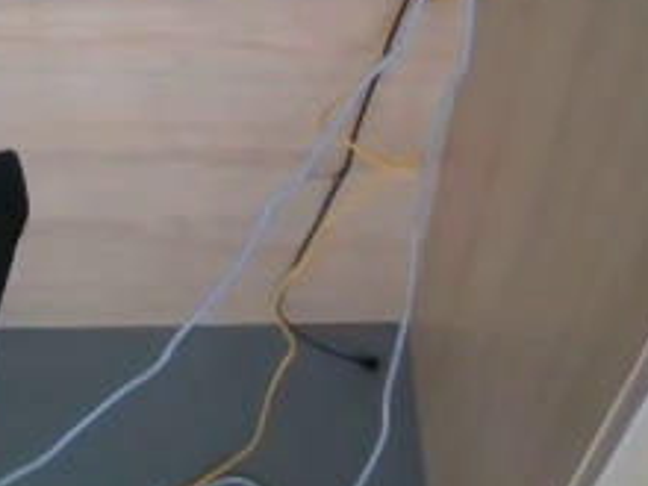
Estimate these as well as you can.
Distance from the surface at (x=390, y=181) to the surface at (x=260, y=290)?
0.243 meters
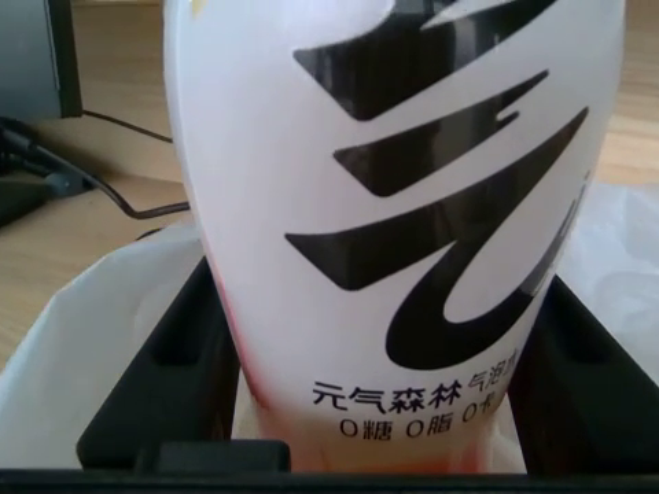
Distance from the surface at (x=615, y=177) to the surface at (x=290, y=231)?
0.306 meters
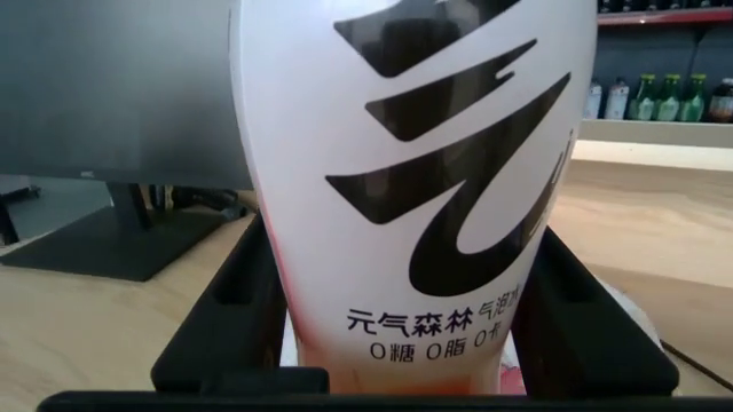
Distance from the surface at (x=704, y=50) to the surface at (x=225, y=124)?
1.875 meters
